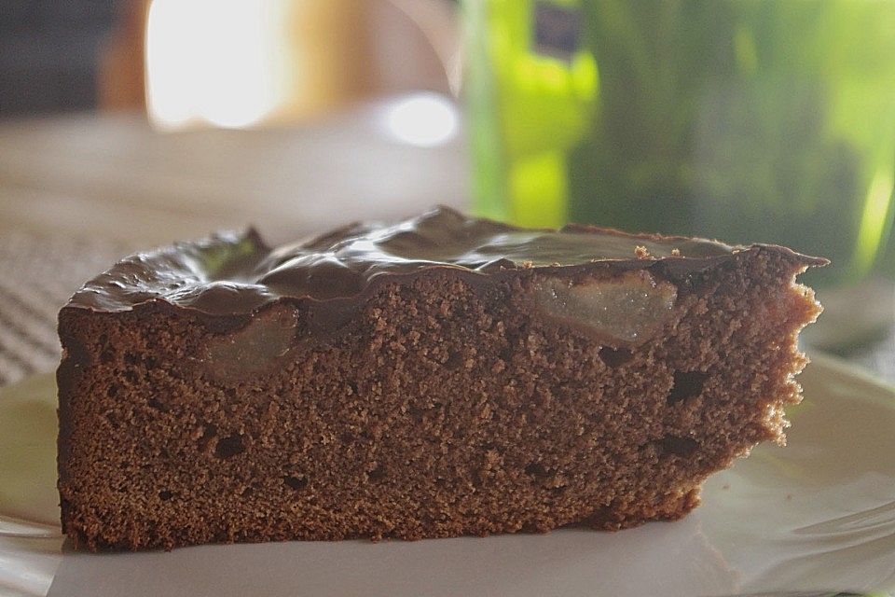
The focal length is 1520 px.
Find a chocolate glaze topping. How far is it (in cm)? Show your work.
Location: (381, 257)
Endpoints: (74, 297), (823, 263)
Span in pixels = √((823 - 74)² + (297 - 263)²) = 750 px
Actual span ≈ 11.8 cm
Depth = focal length × actual span / span in pixels = 1520 × 11.8 / 750 = 23.9 cm
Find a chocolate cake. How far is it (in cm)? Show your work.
Location: (416, 381)
Endpoints: (63, 415), (796, 348)
Span in pixels = √((796 - 63)² + (415 - 348)²) = 736 px
Actual span ≈ 11.5 cm
Depth = focal length × actual span / span in pixels = 1520 × 11.5 / 736 = 23.8 cm
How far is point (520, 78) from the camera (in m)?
0.315
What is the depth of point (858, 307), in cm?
29.7
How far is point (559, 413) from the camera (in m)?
0.242
